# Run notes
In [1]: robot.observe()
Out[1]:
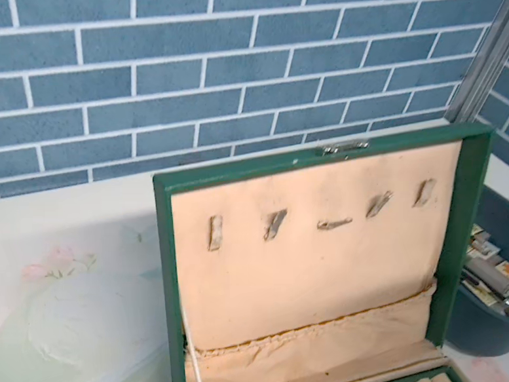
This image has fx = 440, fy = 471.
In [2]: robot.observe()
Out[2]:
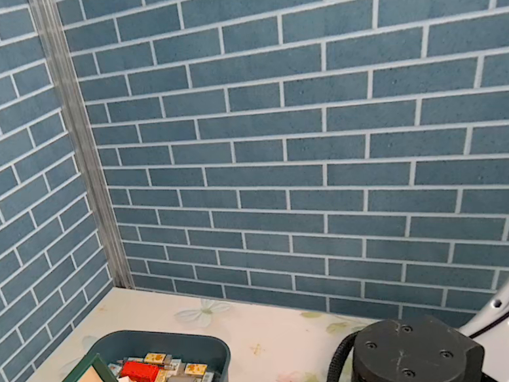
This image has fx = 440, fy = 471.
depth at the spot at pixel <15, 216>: 74.6 centimetres.
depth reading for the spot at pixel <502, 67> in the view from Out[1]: 83.1 centimetres.
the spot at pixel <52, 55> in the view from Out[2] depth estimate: 83.5 centimetres.
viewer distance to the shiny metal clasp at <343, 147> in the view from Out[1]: 30.0 centimetres.
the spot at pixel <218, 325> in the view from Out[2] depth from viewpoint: 82.1 centimetres.
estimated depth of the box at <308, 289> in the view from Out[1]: 31.7 centimetres.
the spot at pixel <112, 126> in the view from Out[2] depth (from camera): 87.8 centimetres.
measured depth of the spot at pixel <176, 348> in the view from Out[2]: 70.4 centimetres.
